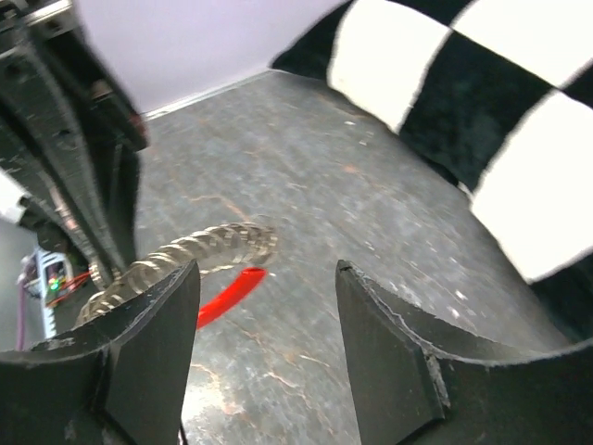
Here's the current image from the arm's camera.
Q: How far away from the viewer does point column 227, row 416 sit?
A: 42 cm
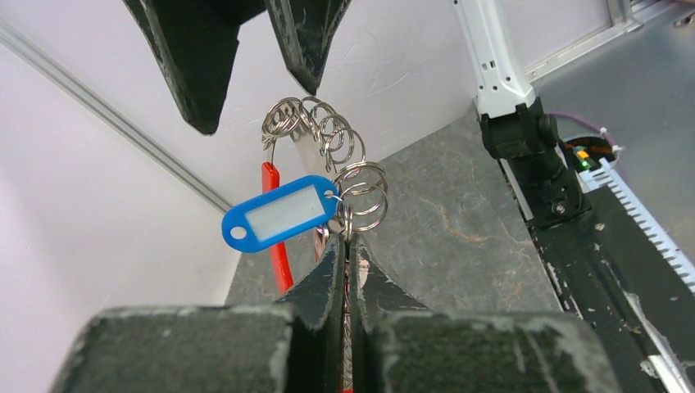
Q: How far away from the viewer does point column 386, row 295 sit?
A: 8 cm
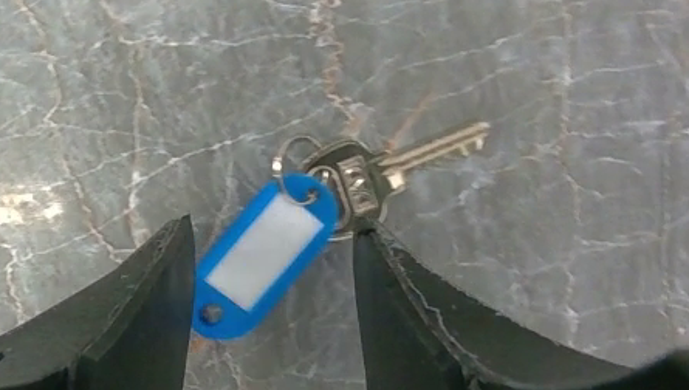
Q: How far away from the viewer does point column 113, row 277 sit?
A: 10 cm
